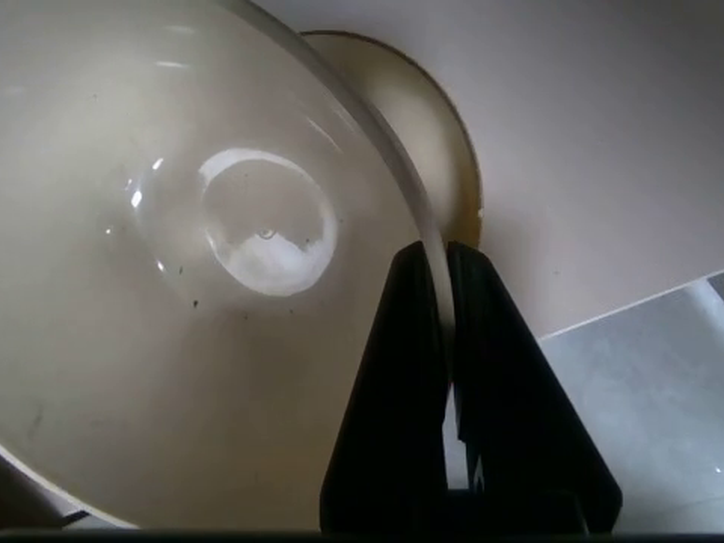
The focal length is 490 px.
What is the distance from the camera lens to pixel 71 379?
0.182 m

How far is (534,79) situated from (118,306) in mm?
183

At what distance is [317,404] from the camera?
0.184 metres

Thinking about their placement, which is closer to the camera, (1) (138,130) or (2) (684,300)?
(1) (138,130)

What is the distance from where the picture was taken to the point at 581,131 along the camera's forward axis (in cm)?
18.0

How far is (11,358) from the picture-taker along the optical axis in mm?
172

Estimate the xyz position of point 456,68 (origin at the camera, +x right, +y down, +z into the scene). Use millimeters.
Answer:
(40, -85, 204)

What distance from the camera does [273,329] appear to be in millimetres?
203

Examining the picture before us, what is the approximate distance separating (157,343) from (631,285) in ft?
0.583

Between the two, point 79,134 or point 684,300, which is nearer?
point 79,134

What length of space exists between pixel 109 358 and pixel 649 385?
55.4 centimetres

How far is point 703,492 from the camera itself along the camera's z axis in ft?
1.672

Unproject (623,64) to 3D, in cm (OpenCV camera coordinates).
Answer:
(9.6, -7.7, 17.4)

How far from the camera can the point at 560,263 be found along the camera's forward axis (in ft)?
0.590

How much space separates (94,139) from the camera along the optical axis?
17.8cm

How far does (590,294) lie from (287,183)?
0.120m

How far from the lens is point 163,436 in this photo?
0.606 feet

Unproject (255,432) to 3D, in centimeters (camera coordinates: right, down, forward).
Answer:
(-3.9, 5.9, 18.6)

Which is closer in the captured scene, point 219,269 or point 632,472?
point 219,269

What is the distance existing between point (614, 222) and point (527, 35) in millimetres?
83
